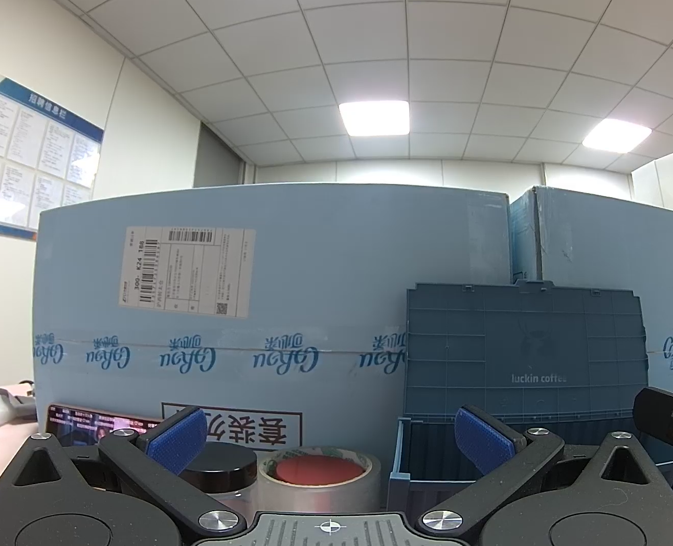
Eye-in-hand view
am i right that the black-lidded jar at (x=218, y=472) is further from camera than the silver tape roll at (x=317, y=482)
No
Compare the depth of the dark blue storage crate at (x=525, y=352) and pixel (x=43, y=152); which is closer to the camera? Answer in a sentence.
It's the dark blue storage crate at (x=525, y=352).
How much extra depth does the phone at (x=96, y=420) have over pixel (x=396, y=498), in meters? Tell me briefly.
Around 0.139 m deeper.
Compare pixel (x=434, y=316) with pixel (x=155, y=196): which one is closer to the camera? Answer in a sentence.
I'd say pixel (x=434, y=316).
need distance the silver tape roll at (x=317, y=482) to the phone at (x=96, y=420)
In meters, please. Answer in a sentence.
My estimate is 0.219 m.
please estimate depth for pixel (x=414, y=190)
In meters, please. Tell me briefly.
0.307 m from the camera.
